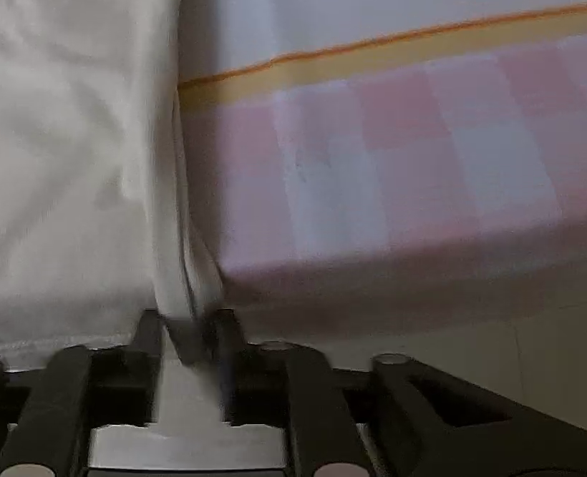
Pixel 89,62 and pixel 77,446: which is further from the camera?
Pixel 89,62 is the more distant one.
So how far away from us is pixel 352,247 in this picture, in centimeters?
Its depth is about 14.6 cm.
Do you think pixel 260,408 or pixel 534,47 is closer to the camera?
I'd say pixel 260,408.
